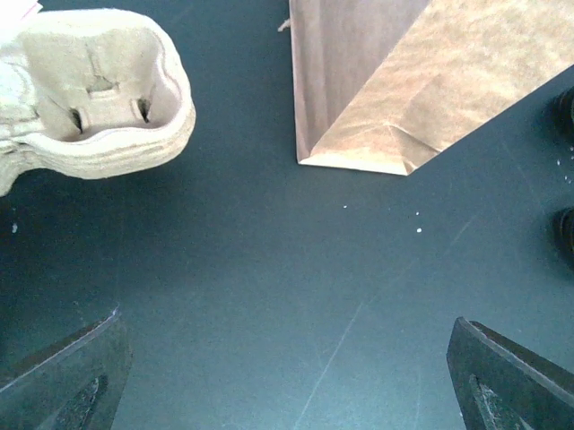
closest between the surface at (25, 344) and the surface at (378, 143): The surface at (25, 344)
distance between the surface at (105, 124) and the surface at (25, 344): 15.5 centimetres
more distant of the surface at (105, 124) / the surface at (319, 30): The surface at (319, 30)
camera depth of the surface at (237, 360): 25.6 centimetres
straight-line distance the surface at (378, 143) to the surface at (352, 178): 4.1 centimetres
